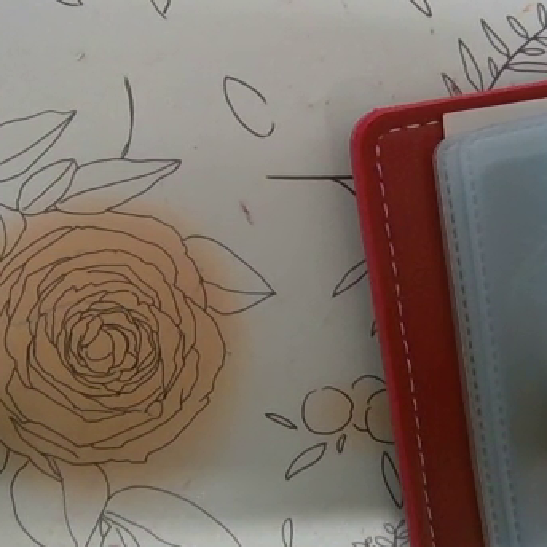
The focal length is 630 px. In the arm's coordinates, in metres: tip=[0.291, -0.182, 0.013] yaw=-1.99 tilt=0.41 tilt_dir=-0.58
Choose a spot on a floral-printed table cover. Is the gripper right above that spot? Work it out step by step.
Floral-printed table cover: pixel (72, 48)
Spot straight below the gripper: (261, 405)
Offset right in the picture ≈ -0.027 m
Offset up in the picture ≈ 0.057 m
Picture right, in the arm's axes = (cos(yaw), sin(yaw)) = (cos(-1.99), sin(-1.99)) = (-0.407, -0.913)
Picture up, in the arm's axes = (-sin(yaw), cos(yaw)) = (0.913, -0.407)
Move = offset right · picture right + offset up · picture up = -0.027 · (-0.407, -0.913) + 0.057 · (0.913, -0.407) = (0.063, 0.001) m
New position = tip + move = (0.291, -0.182) + (0.063, 0.001) = (0.354, -0.181) m
Length of the move = √(0.063² + 0.001²) = 0.063 m
Lined up (within 0.02 m)? 0.063 ≥ 0.02, so no
